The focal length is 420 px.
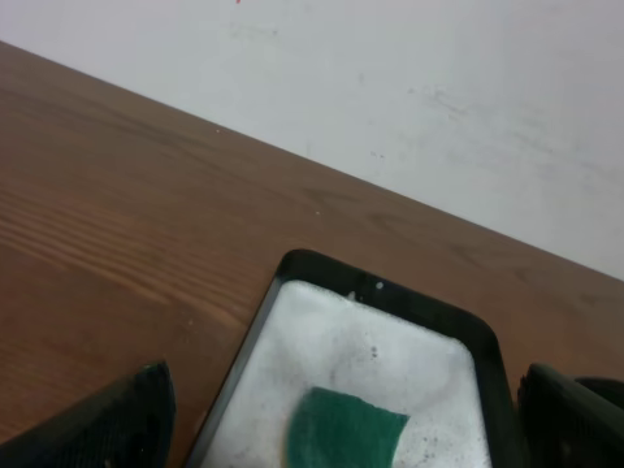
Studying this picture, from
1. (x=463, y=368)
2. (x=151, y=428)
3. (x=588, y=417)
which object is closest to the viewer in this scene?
(x=588, y=417)

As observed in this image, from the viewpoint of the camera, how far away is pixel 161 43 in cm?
52.1

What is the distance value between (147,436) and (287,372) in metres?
0.20

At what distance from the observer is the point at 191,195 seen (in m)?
0.44

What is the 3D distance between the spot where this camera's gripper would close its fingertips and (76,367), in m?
0.22

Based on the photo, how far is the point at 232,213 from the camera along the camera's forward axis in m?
0.43

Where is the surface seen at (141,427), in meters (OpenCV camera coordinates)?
(-0.033, 0.038, 0.085)

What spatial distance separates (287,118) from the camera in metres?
0.56

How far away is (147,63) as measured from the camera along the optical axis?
0.54 m

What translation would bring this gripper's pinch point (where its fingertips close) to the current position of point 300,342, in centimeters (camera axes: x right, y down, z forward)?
(-1.4, 4.5, 21.5)

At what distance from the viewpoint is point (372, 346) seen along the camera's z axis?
1.083 ft

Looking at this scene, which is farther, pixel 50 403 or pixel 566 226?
pixel 566 226

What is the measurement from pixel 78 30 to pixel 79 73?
72 millimetres

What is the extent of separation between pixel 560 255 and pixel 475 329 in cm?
36.8

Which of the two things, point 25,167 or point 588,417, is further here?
point 25,167

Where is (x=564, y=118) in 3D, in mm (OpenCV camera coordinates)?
(328, -149, 519)

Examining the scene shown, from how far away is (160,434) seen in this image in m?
0.09

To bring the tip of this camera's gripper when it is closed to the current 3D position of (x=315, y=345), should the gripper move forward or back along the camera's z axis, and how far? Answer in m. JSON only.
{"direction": "forward", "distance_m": 0.217}

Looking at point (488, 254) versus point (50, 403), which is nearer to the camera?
point (50, 403)

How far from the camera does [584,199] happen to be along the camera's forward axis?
57.6 cm

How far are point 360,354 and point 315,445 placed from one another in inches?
3.79

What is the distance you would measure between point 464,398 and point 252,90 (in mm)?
427

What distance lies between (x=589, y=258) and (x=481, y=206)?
0.21 m

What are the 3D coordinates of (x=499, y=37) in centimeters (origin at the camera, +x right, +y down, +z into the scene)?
(22.1, -23.2, 47.7)

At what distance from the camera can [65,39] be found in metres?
0.53

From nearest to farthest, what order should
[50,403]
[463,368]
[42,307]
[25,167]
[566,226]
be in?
1. [50,403]
2. [42,307]
3. [463,368]
4. [25,167]
5. [566,226]

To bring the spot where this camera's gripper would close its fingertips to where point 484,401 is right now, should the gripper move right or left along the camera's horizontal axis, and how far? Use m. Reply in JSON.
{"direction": "right", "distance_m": 0.126}
